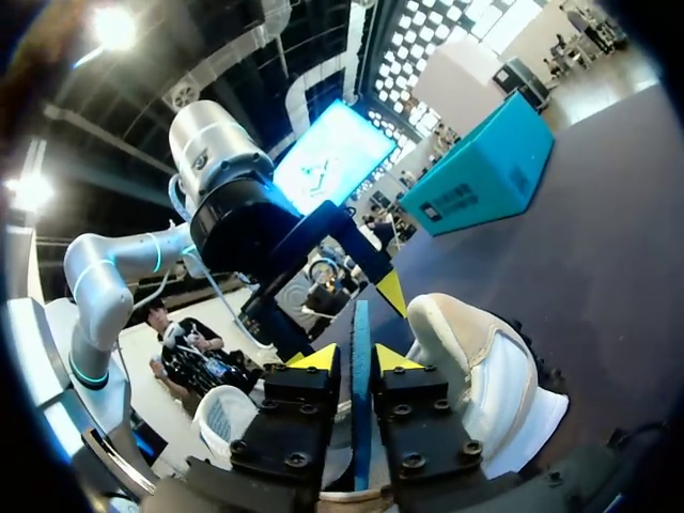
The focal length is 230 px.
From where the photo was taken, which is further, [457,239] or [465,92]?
[465,92]

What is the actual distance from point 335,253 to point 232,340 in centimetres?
279.7

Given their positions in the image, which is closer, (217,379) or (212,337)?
(217,379)

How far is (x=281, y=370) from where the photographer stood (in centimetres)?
8.3

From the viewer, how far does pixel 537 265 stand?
0.193 m

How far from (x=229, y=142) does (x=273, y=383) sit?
213 millimetres

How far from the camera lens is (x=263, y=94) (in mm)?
3795

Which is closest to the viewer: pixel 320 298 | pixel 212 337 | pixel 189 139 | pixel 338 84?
pixel 189 139

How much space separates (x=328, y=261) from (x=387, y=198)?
3845 millimetres

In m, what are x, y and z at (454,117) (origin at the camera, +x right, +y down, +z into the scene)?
(2.555, -3.813, 4.573)

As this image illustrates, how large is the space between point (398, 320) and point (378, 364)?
1.082ft

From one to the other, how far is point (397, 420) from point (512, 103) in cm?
54.2

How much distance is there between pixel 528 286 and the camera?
0.187 metres

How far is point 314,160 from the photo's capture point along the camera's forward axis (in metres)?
1.628

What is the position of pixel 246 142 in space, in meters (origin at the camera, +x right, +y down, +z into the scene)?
(-0.113, -0.123, 0.186)

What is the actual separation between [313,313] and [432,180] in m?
2.546

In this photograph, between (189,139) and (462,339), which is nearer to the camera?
(462,339)

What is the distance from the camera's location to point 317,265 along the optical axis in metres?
3.227

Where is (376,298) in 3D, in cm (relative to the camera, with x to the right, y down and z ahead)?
(5.6, 10.2, 63.5)

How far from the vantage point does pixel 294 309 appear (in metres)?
3.003

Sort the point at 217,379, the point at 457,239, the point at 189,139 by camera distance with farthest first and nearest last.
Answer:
1. the point at 217,379
2. the point at 457,239
3. the point at 189,139

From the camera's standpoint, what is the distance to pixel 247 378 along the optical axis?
1.181 meters

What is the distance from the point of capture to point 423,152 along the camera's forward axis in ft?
20.487
